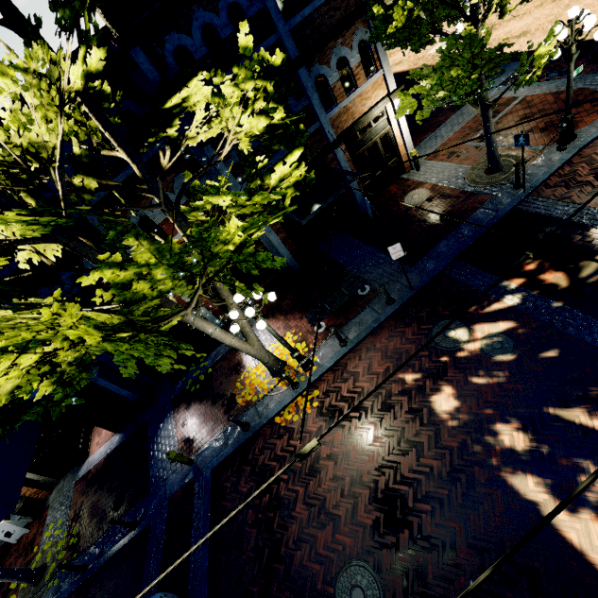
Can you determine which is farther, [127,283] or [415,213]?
[415,213]

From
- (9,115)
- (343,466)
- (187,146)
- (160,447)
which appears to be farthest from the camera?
(160,447)

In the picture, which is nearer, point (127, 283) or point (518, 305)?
point (127, 283)

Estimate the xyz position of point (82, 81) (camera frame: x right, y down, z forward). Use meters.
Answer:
(-3.13, -3.14, 4.39)

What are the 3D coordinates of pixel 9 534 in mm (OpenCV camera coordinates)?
(-10902, 8868, 11353)

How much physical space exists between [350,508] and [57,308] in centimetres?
694

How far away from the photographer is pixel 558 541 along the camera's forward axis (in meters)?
4.95

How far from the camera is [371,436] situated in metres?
7.49

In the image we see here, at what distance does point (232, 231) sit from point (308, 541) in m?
6.93

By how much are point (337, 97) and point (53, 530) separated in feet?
61.6

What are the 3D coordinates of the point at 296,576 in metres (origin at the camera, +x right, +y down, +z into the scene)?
(-0.07, 5.98, 6.48)

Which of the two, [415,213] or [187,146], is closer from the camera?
[187,146]

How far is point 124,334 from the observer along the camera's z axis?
649 centimetres

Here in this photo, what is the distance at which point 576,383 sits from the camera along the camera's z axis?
241 inches

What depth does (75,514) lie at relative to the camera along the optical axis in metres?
10.9

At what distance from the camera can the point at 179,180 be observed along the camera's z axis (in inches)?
412

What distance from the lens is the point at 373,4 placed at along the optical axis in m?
8.24

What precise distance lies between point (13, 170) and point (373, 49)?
11.4m

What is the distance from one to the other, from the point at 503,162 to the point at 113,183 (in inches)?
492

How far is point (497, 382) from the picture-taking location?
6.85 meters

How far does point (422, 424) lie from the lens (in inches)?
279

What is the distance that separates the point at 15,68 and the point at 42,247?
3.37 m

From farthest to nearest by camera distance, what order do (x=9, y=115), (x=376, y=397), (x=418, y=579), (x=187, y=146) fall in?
1. (x=187, y=146)
2. (x=376, y=397)
3. (x=418, y=579)
4. (x=9, y=115)
